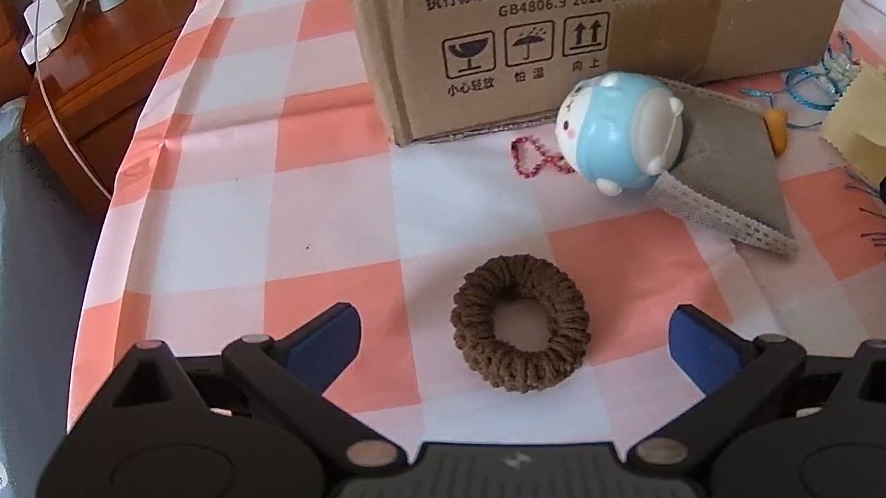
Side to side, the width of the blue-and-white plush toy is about 4.6 centimeters.
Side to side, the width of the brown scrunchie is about 4.1 centimeters.
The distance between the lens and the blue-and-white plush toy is 16.7 centimeters.
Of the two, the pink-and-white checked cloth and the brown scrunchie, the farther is the pink-and-white checked cloth.
